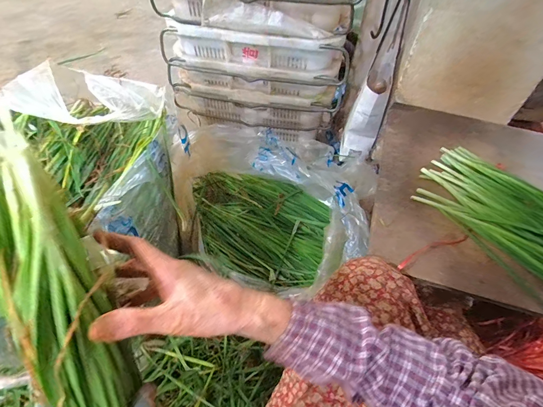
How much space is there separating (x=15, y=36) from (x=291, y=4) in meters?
2.051

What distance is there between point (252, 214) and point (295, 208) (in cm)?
12.0

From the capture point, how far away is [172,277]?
0.256m

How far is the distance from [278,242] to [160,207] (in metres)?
0.319

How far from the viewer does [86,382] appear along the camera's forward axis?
0.758ft

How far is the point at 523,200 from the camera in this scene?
551 mm

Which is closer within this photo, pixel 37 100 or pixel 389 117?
pixel 37 100

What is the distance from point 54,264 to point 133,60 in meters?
1.636

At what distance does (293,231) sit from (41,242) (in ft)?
2.060

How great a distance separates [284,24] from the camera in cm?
69.8

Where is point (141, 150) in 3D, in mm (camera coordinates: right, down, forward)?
(-238, -98, 555)

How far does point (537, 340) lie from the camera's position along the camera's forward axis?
2.429 feet

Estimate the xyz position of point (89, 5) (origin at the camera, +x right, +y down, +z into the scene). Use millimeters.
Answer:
(-1180, -1280, 1961)

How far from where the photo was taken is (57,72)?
66.9 centimetres

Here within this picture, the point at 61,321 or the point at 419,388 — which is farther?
the point at 419,388

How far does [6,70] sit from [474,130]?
78.25 inches

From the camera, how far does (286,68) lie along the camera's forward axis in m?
0.780

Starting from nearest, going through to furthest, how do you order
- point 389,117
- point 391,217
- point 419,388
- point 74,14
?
point 419,388
point 391,217
point 389,117
point 74,14

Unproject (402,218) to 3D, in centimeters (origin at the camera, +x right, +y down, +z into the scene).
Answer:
(24.1, 2.7, 55.9)

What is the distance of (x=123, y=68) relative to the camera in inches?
60.81

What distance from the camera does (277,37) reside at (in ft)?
2.379

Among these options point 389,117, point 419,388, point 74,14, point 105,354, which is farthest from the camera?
point 74,14

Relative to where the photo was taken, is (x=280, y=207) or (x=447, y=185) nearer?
(x=447, y=185)
